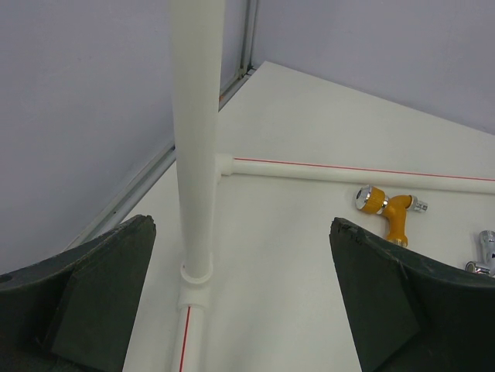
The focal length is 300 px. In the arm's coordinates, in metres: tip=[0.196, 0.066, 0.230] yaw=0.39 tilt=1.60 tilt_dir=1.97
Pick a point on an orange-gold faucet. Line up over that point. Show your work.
Orange-gold faucet: pixel (372, 201)
Where the gripper would land: (221, 345)
Offset right in the picture ≈ 0.200 m
Offset up in the picture ≈ 0.181 m
Picture right, in the arm's axes = (cos(yaw), sin(yaw)) = (cos(0.39), sin(0.39)) = (0.925, 0.380)
Picture up, in the arm's axes = (-sin(yaw), cos(yaw)) = (-0.380, 0.925)
Move = offset right * picture right + offset up * picture up = 0.200 * (0.925, 0.380) + 0.181 * (-0.380, 0.925) = (0.116, 0.243) m
Goal = tip + move = (0.196, 0.066) + (0.116, 0.243) = (0.312, 0.309) m
Length of the move = sqrt(0.116^2 + 0.243^2) = 0.269 m
Lined up already (within 0.02 m)? 0.269 >= 0.02, so no
